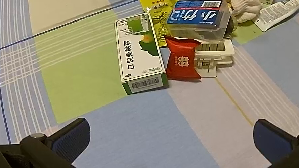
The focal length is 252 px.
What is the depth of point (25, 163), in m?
0.079
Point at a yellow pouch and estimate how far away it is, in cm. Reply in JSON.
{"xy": [156, 4], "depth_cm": 39.6}
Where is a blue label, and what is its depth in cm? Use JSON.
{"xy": [199, 18], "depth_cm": 33.6}
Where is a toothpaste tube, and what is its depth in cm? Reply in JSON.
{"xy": [280, 12], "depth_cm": 43.5}
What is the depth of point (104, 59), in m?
0.356
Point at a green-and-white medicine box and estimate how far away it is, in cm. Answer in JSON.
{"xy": [141, 54], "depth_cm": 32.0}
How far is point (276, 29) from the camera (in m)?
0.423
